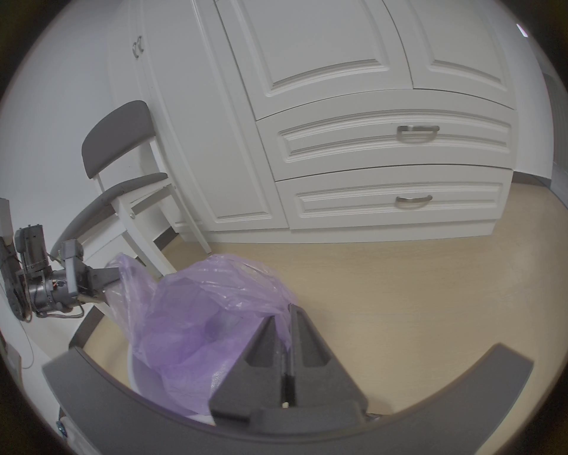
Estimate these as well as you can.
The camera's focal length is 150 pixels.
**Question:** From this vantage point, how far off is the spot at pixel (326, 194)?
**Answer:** 43.5cm.

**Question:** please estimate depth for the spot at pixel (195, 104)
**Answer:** 36.3cm.

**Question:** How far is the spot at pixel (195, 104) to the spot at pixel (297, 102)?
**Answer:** 33.4cm.

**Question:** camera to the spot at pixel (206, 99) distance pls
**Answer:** 34.7cm.

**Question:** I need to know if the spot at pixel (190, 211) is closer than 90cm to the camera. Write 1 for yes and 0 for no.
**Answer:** 1

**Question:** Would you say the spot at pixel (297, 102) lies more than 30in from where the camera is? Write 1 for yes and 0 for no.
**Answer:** 0

